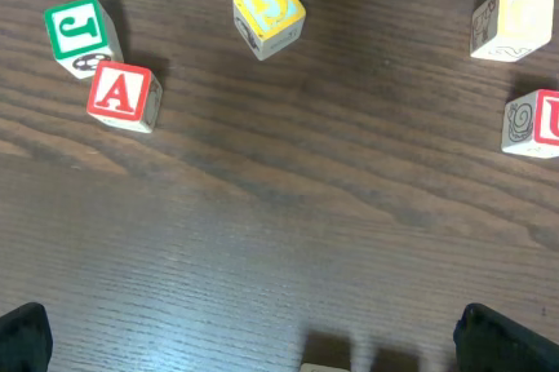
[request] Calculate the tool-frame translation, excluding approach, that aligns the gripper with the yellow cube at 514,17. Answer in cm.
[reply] 14.4 centimetres to the right and 5.2 centimetres up
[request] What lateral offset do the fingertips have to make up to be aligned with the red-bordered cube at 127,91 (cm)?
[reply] 6.5 centimetres to the left
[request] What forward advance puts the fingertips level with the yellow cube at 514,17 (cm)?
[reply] roughly 17.2 centimetres
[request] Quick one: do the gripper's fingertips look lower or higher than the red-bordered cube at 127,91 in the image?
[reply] lower
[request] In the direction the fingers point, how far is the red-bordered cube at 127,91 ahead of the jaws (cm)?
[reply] roughly 15.0 centimetres
